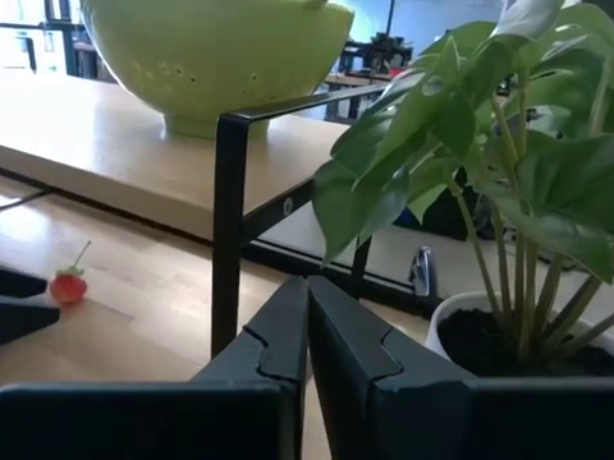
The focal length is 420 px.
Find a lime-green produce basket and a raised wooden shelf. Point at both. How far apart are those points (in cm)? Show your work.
Lime-green produce basket: at (210, 58), depth ~ 18.2 cm
Raised wooden shelf: at (36, 128), depth ~ 22.9 cm
Difference in the image plane ~ 10.5 cm
Depth difference = 22.9 - 18.2 = 4.7 cm
Total distance = sqrt(difference in the image plane**2 + depth difference**2) = sqrt(10.5**2 + 4.7**2) = 11.5 cm
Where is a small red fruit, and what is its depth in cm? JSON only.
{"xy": [67, 286], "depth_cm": 32.2}
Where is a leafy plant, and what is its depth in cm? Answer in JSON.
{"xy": [514, 141], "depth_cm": 16.9}
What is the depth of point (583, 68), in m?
0.20
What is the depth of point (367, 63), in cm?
311.6
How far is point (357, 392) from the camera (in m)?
0.07
